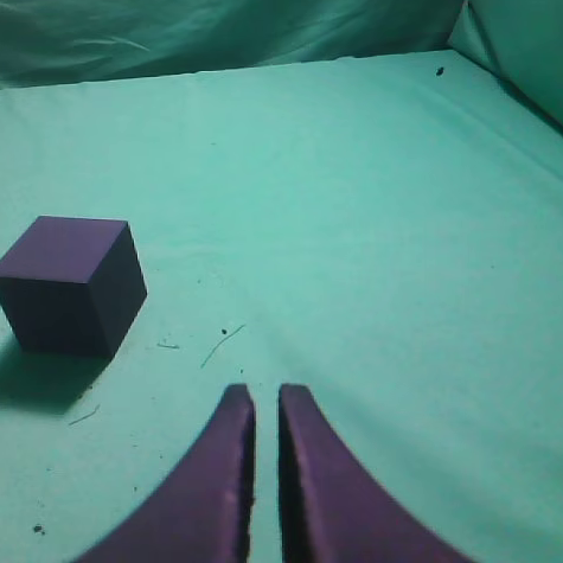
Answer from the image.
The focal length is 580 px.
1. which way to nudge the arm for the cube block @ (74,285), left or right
left
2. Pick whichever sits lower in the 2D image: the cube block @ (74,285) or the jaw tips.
the jaw tips
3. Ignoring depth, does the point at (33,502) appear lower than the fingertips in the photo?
yes
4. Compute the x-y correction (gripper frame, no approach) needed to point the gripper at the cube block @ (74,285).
left by 9.0 centimeters and down by 5.9 centimeters
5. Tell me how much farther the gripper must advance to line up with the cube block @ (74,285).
16.1 centimeters
